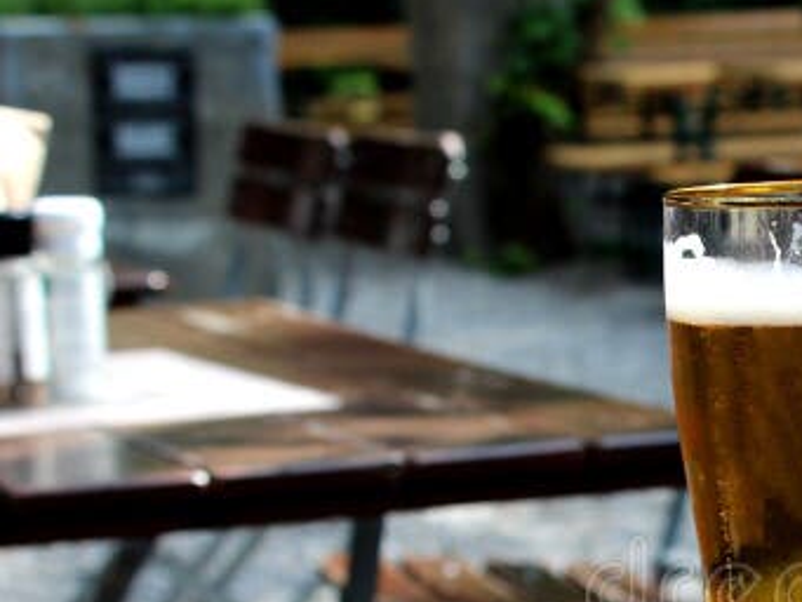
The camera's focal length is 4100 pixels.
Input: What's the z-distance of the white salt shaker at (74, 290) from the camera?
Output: Approx. 2.033m.
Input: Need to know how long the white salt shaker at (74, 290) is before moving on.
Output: Approx. 0.100m.
